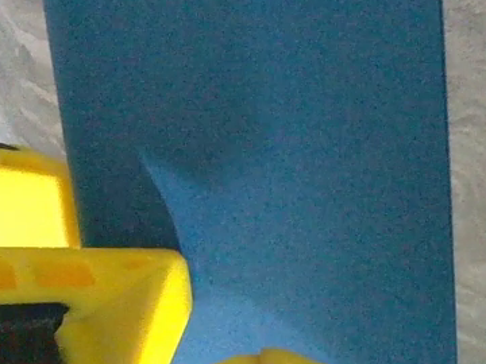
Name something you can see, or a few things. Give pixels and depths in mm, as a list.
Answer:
- paper (280, 72): 94 mm

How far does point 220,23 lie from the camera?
0.100 m

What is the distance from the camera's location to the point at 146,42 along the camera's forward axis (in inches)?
4.40

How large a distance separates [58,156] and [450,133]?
12.5cm

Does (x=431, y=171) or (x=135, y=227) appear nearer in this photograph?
(x=431, y=171)

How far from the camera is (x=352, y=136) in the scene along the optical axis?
0.087m

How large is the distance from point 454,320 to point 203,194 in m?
0.055

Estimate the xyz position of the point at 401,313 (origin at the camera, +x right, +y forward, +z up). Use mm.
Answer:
(27, 89, -22)

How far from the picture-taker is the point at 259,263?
0.107 m

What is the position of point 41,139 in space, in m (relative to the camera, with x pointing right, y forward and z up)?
(-0.065, 0.171, 0.014)

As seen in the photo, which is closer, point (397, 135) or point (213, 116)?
point (397, 135)

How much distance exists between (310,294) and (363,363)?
0.016 meters

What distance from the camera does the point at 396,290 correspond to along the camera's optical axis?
8.9 cm

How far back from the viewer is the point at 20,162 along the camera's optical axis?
143 millimetres

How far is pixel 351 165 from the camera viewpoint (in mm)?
89

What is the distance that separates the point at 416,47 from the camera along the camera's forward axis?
0.077 m

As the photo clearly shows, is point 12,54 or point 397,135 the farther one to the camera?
point 12,54

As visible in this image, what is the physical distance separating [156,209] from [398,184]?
57mm
